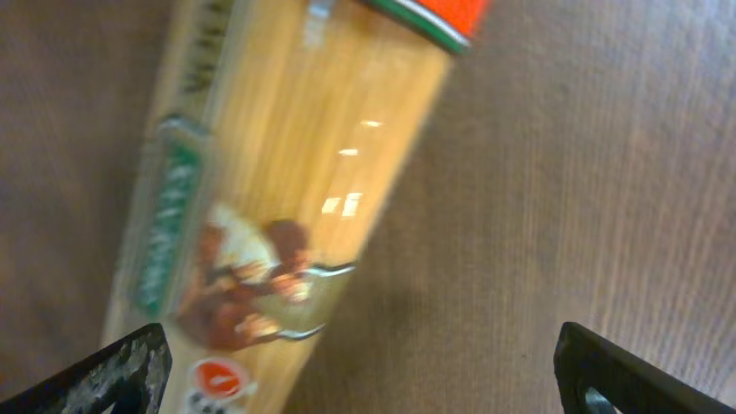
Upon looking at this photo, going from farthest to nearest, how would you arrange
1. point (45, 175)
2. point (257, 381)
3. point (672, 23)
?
1. point (45, 175)
2. point (257, 381)
3. point (672, 23)

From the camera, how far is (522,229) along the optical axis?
13.5 centimetres

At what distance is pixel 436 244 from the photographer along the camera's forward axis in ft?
0.47

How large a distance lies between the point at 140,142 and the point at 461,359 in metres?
0.16

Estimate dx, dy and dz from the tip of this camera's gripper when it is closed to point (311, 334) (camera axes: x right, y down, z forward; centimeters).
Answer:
(-1.9, 1.1, 4.0)

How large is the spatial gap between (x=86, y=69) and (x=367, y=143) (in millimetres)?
118

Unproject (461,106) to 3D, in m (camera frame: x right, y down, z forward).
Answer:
(0.033, -0.033, 0.125)

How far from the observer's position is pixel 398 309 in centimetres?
15.4

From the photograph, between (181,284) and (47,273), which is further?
(47,273)

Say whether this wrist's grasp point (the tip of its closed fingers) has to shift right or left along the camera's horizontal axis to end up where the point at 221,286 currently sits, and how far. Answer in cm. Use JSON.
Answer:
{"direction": "left", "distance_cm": 4.6}

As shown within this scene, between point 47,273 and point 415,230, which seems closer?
point 415,230

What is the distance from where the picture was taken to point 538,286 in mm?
141

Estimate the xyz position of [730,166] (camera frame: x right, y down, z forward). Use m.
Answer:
(0.117, -0.013, 0.119)

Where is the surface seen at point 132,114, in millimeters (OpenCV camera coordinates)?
(-90, -36, 143)

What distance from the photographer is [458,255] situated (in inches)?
5.60

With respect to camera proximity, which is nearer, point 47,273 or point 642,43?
point 642,43

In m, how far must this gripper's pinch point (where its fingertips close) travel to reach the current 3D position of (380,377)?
0.08

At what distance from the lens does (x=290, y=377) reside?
143 mm

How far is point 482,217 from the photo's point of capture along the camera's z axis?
13.6cm

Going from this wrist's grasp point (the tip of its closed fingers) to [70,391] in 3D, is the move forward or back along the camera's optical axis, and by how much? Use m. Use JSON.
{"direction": "back", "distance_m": 0.033}

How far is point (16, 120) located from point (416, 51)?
0.17 metres

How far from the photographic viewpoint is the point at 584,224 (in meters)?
0.13

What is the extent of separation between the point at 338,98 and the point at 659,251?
124mm

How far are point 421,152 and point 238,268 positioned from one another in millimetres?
72

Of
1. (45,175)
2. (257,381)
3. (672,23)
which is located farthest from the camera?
(45,175)

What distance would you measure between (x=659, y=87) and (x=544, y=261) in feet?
0.22

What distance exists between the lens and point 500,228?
136 mm
